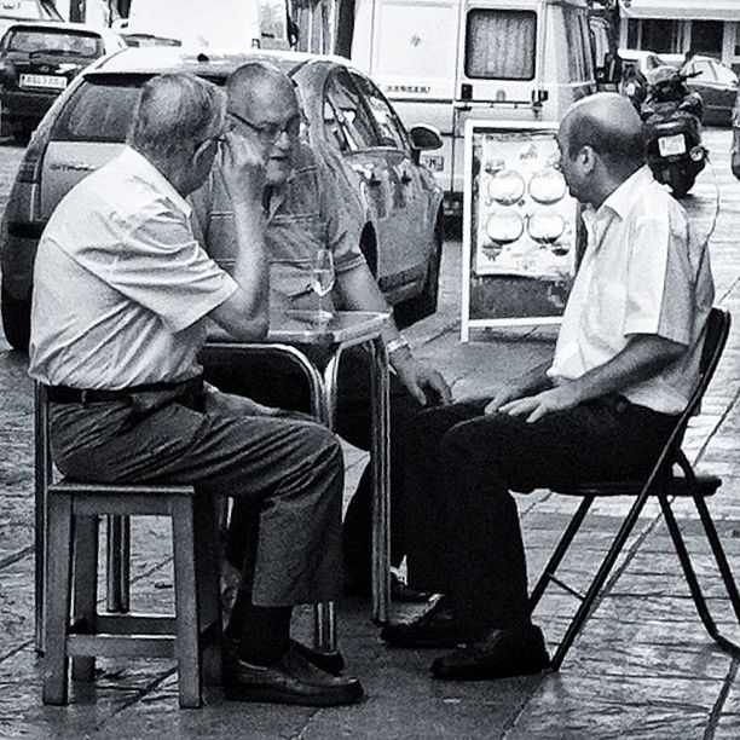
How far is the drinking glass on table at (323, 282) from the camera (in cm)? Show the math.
Edges: (322, 248), (322, 325)
Actual size ≈ 21.6 cm
Size in the image = 325 - 248 = 77 px
Focal length ≈ 2370 px
Distance from the camera = focal length × actual size / size in the image = 2370 × 21.6 / 77 = 664.8 cm
